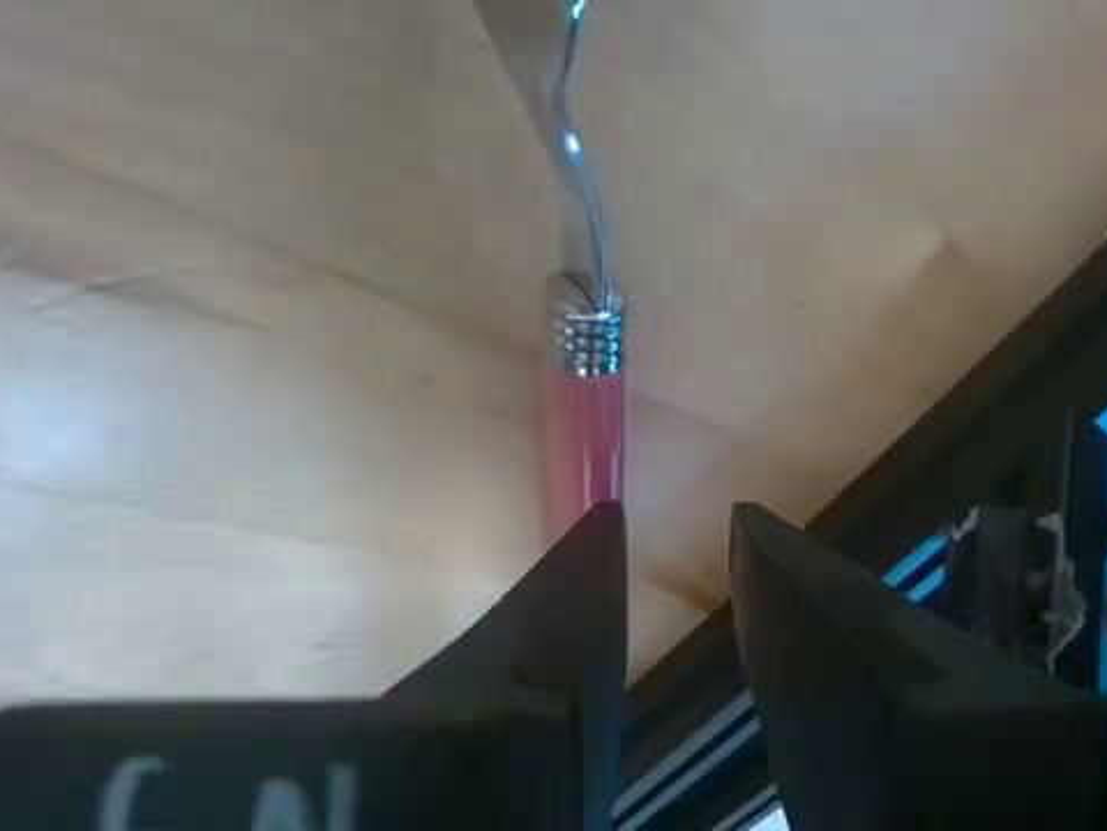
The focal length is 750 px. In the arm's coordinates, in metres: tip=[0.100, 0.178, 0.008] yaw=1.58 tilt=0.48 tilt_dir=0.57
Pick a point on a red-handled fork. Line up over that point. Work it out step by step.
Red-handled fork: pixel (584, 439)
Where the gripper would land: (645, 433)
Error right in the picture ≈ -0.012 m
Error up in the picture ≈ 0.005 m
Picture right, in the arm's axes = (cos(yaw), sin(yaw)) = (cos(1.58), sin(1.58)) = (-0.009, 1.000)
Picture up, in the arm's axes = (-sin(yaw), cos(yaw)) = (-1.000, -0.009)
Move = error right × picture right + error up × picture up = -0.012 × (-0.009, 1.000) + 0.005 × (-1.000, -0.009) = (-0.005, -0.012) m
New position = tip + move = (0.100, 0.178) + (-0.005, -0.012) = (0.095, 0.166) m
Length of the move = √((-0.005)² + (-0.012)²) = 0.013 m
Lined up already (within 0.02 m)? 0.013 < 0.02, so yes
